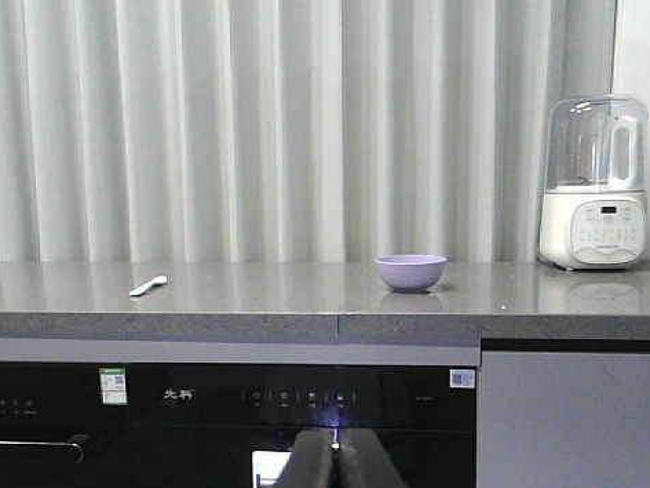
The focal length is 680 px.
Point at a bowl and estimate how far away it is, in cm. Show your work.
Location: (404, 272)
Edges: (380, 272), (441, 272)
Span in the image = 441 − 380 = 61 px
Real span ≈ 10.9 cm
Distance from the camera = focal length × real span / span in the image = 680 × 10.9 / 61 = 121.5 cm
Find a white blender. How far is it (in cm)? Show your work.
Location: (594, 178)
Edges: (591, 268), (593, 98)
Span in the image = √((593 − 591)² + (268 − 98)²) = 170 px
Real span ≈ 35.5 cm
Distance from the camera = focal length × real span / span in the image = 680 × 35.5 / 170 = 142.0 cm
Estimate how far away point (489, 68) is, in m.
1.565
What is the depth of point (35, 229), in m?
1.849
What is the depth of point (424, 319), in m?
1.061
